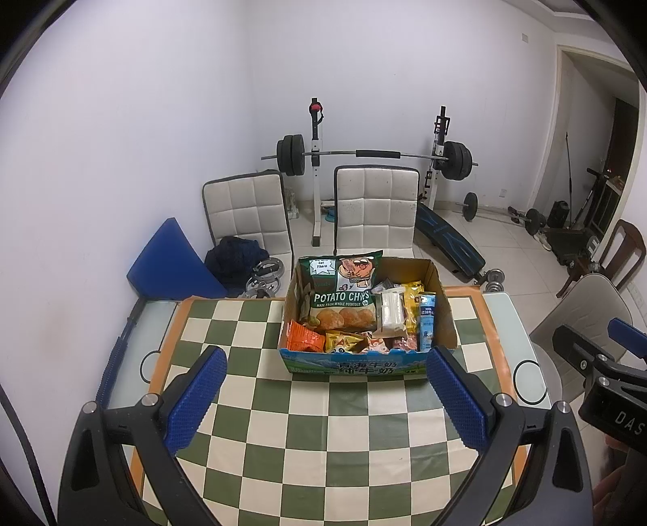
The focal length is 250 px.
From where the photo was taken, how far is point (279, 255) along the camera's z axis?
1254 millimetres

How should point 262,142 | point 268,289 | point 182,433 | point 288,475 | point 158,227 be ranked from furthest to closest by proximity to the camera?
1. point 262,142
2. point 268,289
3. point 158,227
4. point 288,475
5. point 182,433

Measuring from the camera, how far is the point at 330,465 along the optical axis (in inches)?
14.26

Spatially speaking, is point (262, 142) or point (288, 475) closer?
point (288, 475)

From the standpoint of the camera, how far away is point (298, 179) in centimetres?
219.6

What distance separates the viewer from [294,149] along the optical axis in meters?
1.584

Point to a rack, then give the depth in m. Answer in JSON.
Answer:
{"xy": [316, 189], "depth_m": 1.969}

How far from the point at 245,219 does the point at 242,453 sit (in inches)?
39.94

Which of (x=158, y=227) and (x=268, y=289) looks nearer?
(x=158, y=227)

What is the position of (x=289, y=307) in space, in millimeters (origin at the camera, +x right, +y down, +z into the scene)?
(-77, 69, 523)

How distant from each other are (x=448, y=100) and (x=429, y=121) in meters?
0.294

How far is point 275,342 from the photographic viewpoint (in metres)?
0.564

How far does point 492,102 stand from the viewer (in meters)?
1.487

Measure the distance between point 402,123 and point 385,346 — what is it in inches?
79.31

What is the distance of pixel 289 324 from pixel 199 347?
0.843 ft

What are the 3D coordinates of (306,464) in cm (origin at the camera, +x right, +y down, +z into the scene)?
(-3.5, 35.3, 36.4)

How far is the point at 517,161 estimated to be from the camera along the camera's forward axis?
185.8 centimetres

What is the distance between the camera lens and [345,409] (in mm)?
444
